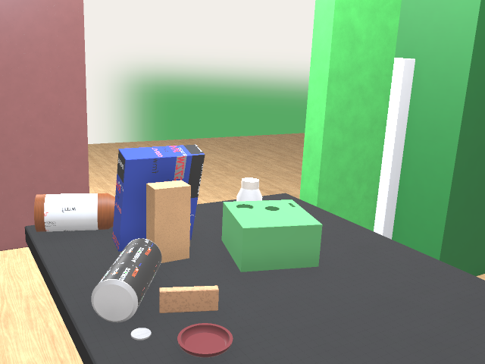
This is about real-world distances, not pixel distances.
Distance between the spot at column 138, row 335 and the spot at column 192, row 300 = 8 cm
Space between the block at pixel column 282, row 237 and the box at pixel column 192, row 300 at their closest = 11 cm
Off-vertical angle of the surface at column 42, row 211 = 21 deg
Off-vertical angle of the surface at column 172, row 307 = 0 deg
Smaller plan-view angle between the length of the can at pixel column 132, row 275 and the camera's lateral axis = 87 deg
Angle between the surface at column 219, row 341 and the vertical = 89 deg
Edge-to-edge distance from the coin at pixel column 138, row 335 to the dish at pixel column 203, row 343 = 3 cm
